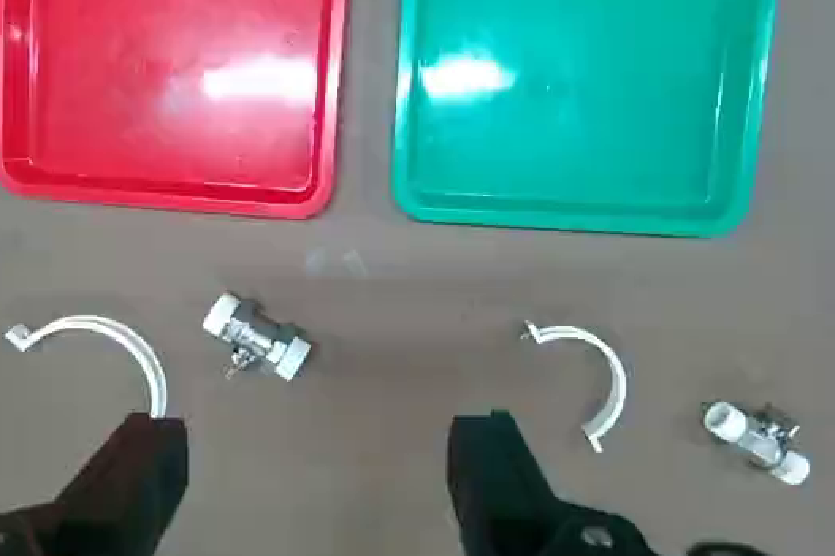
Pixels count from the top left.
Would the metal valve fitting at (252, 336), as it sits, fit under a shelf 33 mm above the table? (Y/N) N
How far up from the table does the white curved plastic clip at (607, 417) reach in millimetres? 18 mm
